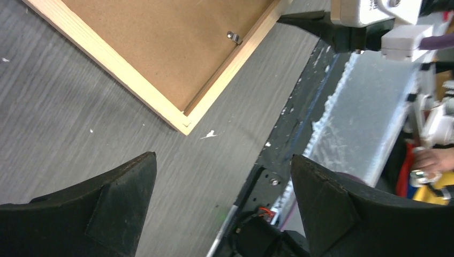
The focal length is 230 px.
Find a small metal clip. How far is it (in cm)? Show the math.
Pixel: (232, 36)
Endpoints: (227, 32), (241, 42)
Size in the image = √((241 - 227)² + (42 - 32)²) = 17 px
Real size ≈ 1.9 cm
Distance = focal length × real size / size in the image = 230 × 1.9 / 17 = 25.7 cm
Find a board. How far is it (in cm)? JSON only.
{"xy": [158, 42], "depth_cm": 20.9}
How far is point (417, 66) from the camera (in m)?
0.712
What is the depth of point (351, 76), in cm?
46.0
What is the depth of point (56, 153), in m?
0.187
